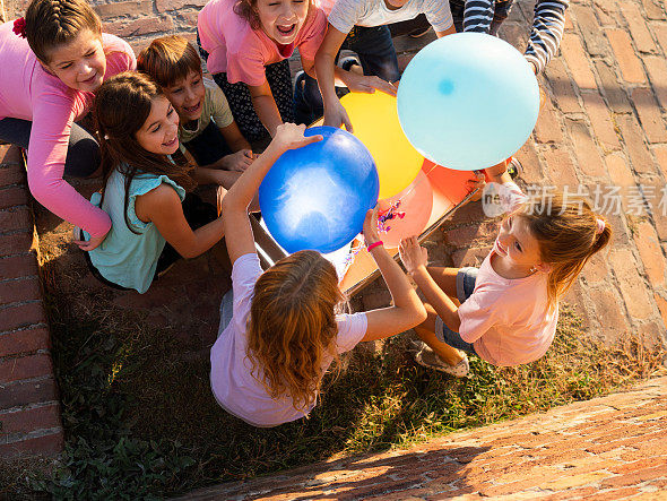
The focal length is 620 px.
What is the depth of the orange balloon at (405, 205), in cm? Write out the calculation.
Edge pixels: (379, 233), (432, 193)
Physical span ≈ 29.1 cm
Span in the image = √((432 - 379)² + (233 - 193)²) = 66 px
Distance from the camera = focal length × physical span / span in the image = 620 × 29.1 / 66 = 273.4 cm
